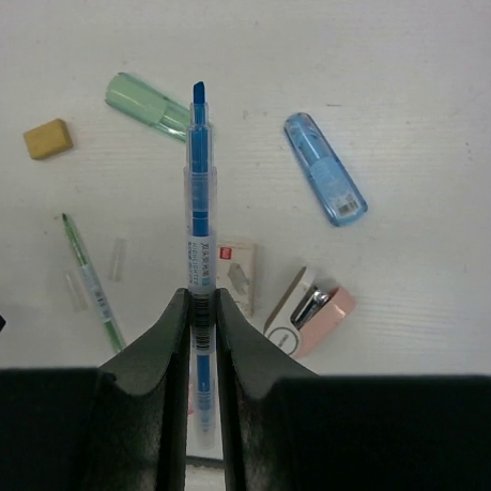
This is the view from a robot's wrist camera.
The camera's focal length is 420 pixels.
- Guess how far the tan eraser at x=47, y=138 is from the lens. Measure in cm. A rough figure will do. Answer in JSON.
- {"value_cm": 32}
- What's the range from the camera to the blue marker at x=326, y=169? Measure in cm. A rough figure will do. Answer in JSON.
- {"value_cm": 29}
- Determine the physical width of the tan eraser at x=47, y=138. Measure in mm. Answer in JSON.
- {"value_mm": 24}
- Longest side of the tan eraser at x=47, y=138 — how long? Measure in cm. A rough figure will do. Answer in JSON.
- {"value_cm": 4}
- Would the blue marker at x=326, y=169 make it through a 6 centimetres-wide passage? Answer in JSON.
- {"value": true}
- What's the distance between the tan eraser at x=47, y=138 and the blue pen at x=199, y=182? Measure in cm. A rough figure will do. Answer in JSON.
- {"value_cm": 24}
